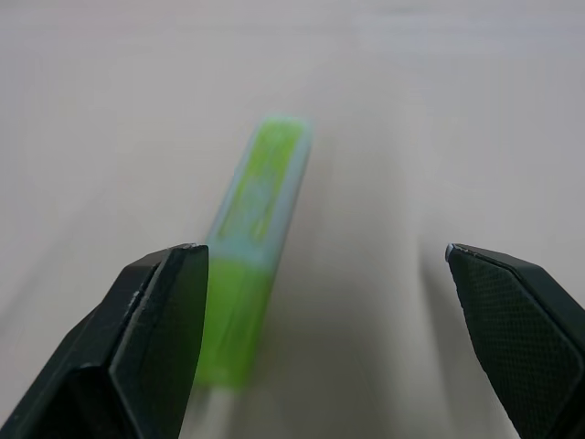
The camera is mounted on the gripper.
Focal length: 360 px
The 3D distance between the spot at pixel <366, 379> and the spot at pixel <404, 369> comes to 11mm.
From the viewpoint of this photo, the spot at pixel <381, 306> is 111mm away.
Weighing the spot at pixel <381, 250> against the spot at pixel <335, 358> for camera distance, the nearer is the spot at pixel <335, 358>.
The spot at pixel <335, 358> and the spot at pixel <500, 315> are 45mm apart.
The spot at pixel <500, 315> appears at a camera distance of 76mm.
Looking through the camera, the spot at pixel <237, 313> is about 102mm away.
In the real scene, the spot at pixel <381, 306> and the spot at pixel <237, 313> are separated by 44mm, point to point.
